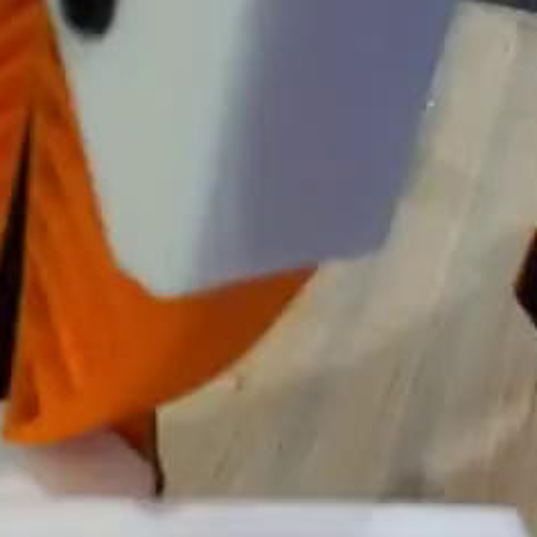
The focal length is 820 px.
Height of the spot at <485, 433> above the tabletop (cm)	0.0
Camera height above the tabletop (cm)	28.7
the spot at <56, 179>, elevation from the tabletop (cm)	22.8
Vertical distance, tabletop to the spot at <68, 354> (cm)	20.8
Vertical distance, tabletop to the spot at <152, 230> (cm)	23.8
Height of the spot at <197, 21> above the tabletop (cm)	25.8
